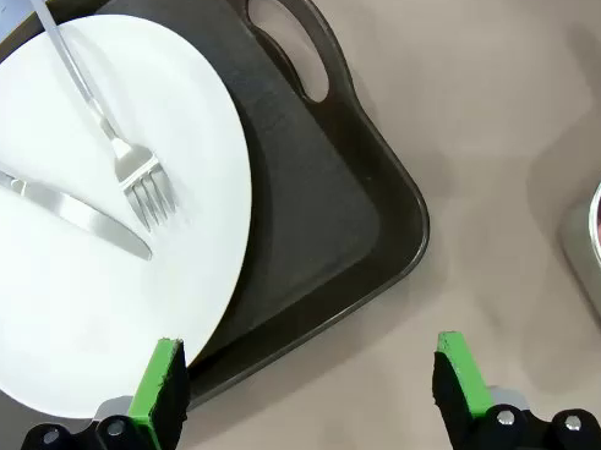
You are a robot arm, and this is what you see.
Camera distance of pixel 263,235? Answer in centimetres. 24.5 cm.
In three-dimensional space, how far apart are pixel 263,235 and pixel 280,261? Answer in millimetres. 17 mm.
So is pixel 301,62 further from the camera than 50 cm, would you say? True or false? False.
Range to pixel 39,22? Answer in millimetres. 264 mm.
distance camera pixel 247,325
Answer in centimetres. 24.1 cm.
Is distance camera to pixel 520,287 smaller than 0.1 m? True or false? False.
